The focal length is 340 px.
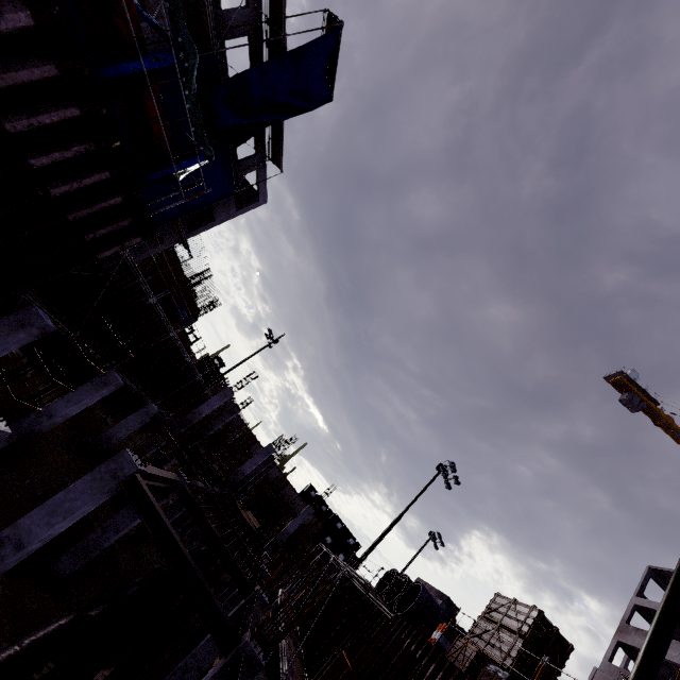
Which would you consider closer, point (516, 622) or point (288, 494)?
point (516, 622)

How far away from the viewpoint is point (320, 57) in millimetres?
19203

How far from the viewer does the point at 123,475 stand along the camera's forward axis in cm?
800

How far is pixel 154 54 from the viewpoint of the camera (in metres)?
5.38

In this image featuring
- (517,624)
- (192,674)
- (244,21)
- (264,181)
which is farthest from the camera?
(264,181)

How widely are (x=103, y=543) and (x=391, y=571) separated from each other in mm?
14064

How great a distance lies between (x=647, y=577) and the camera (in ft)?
115

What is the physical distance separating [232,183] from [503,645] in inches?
994

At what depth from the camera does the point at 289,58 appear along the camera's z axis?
18.0 metres

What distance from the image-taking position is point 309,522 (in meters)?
49.8

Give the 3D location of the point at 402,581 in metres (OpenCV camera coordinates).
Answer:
(3.10, 12.05, 16.95)

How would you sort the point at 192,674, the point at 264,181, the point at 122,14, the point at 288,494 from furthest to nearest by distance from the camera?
the point at 288,494 > the point at 264,181 > the point at 192,674 > the point at 122,14

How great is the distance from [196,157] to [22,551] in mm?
9080

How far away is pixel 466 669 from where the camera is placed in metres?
9.73

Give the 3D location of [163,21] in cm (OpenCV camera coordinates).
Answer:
(-785, -1411, 1508)

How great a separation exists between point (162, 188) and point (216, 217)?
6.78 meters

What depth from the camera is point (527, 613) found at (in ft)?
31.9

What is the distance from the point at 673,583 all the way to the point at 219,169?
25.0 meters

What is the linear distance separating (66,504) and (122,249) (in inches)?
228

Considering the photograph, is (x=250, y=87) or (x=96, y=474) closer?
(x=96, y=474)

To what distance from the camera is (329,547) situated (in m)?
48.9

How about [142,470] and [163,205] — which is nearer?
[142,470]

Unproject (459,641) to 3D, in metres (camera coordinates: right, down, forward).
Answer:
(3.80, 9.57, 10.80)
